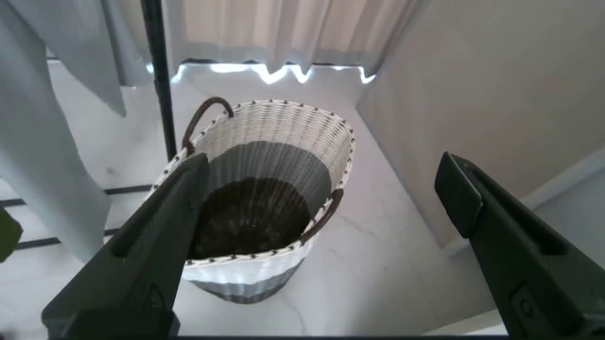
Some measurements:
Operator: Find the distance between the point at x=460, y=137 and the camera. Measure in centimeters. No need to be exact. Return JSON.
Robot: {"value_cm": 109}
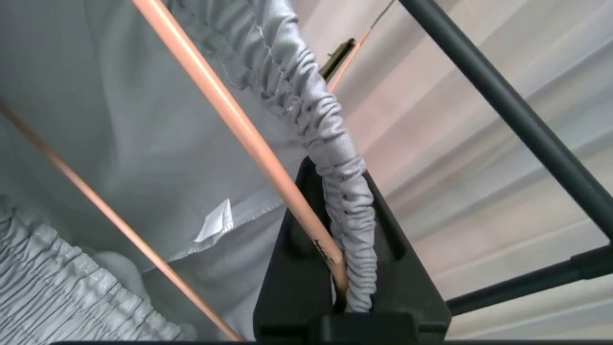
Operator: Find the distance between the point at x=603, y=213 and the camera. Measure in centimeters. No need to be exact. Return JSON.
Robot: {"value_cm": 28}
